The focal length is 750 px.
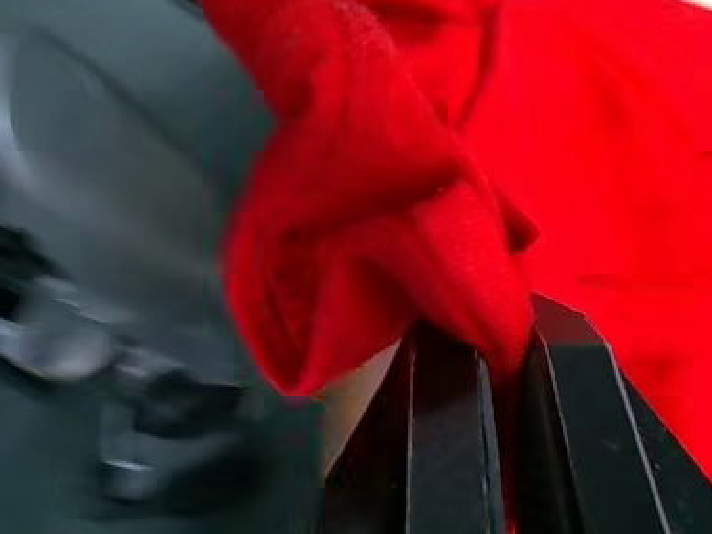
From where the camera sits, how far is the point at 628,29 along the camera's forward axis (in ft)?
0.770

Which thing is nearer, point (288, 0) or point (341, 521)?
point (341, 521)

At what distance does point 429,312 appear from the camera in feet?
0.252

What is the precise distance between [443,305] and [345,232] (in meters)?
0.014

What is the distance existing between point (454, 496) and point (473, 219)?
2.7cm

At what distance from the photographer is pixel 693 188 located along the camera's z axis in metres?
0.209

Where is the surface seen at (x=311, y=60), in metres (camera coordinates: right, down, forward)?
(-0.005, -0.024, 0.087)

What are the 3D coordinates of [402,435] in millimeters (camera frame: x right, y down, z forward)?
(4, 15, 68)

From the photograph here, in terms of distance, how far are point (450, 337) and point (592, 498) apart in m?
0.021

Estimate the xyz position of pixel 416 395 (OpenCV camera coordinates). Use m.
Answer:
(0.006, 0.012, 0.071)

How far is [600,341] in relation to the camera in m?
0.072

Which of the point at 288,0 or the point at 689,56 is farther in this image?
the point at 689,56

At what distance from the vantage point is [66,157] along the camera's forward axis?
389 mm

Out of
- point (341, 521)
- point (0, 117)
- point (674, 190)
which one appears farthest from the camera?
point (0, 117)

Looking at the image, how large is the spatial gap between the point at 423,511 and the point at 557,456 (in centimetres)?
1.3

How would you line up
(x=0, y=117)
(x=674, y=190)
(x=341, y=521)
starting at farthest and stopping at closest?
(x=0, y=117), (x=674, y=190), (x=341, y=521)

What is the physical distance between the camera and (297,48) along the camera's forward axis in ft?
0.290

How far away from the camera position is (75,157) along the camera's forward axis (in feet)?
1.296

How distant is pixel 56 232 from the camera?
0.400 metres

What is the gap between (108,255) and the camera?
17.08 inches

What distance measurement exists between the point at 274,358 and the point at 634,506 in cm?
5.3
